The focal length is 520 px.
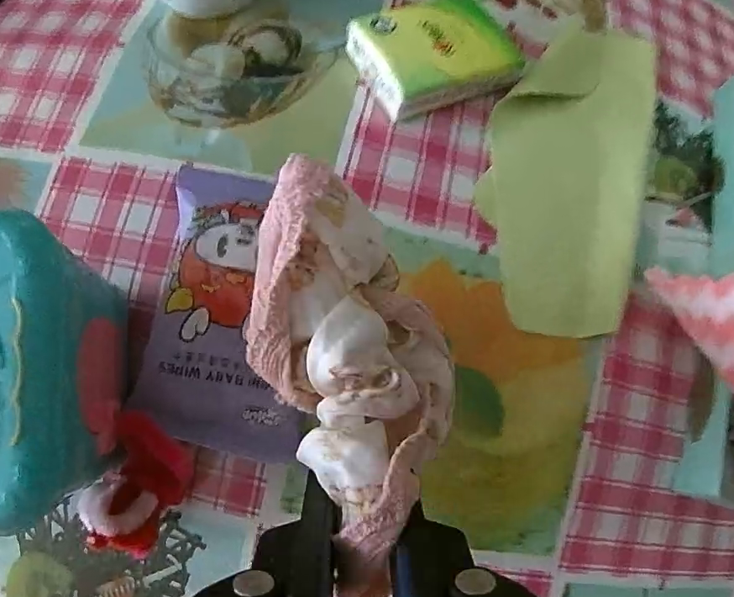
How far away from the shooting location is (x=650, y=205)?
21.8 centimetres

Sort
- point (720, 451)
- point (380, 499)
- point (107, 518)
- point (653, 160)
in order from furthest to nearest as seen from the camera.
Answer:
point (653, 160) → point (720, 451) → point (107, 518) → point (380, 499)

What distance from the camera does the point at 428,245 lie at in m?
0.198

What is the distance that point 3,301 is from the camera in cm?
9.6

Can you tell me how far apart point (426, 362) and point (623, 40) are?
240 mm

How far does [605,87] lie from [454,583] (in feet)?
0.793

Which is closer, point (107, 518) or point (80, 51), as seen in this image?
point (107, 518)

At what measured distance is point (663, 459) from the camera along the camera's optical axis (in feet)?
0.633

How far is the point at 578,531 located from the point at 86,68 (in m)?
0.299

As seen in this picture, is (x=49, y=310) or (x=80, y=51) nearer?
(x=49, y=310)

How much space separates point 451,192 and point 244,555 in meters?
0.162

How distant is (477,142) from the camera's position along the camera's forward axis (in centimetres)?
21.2

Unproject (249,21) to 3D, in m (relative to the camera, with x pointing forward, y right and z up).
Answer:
(0.217, -0.054, 0.134)

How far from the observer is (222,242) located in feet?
0.559

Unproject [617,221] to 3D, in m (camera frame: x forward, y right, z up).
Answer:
(0.207, 0.110, 0.036)

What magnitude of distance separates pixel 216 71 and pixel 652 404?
0.241m

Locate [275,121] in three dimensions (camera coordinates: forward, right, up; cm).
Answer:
(20.4, -3.8, 7.4)

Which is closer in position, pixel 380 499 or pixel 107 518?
pixel 380 499

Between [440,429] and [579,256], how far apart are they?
0.132 meters

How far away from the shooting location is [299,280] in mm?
102

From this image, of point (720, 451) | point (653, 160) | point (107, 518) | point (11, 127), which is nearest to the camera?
point (107, 518)

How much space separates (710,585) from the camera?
0.182 metres

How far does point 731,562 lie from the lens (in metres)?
0.186
